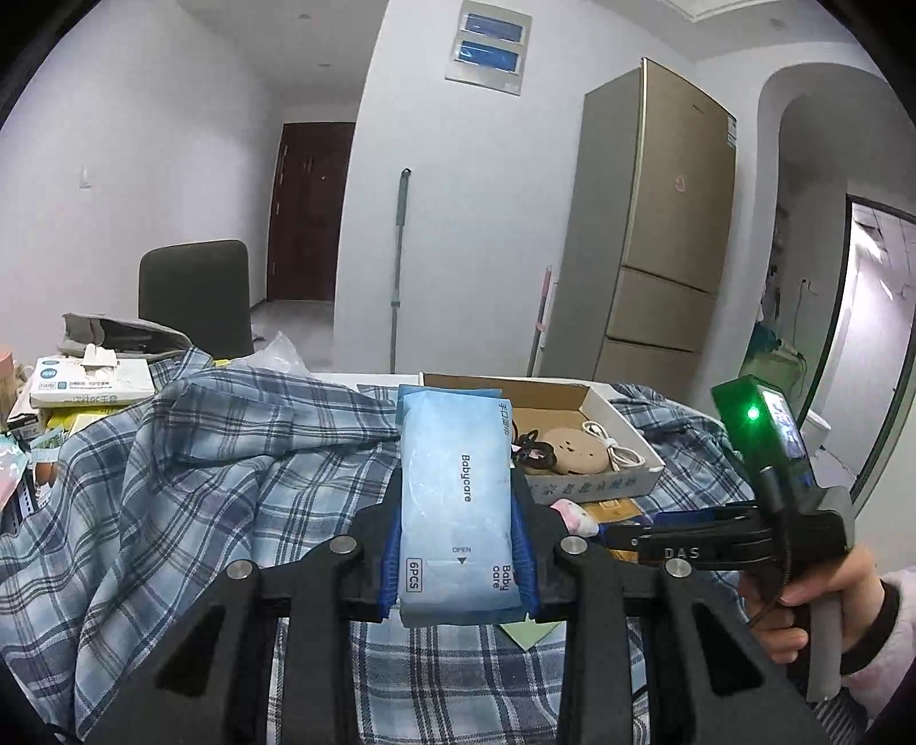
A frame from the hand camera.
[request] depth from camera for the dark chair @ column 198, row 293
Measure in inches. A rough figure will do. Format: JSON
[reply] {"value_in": 29}
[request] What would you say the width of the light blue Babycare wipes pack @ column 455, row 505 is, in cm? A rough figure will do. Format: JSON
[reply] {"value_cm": 3}
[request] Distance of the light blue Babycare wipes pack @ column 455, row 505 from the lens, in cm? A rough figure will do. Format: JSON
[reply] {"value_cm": 10}
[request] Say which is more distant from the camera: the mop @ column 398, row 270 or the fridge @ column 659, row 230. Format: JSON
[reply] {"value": "mop"}
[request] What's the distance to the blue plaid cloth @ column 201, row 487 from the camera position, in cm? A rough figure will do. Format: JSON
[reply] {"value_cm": 22}
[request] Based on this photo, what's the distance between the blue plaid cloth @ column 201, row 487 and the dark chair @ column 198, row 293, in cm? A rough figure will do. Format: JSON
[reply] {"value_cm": 81}
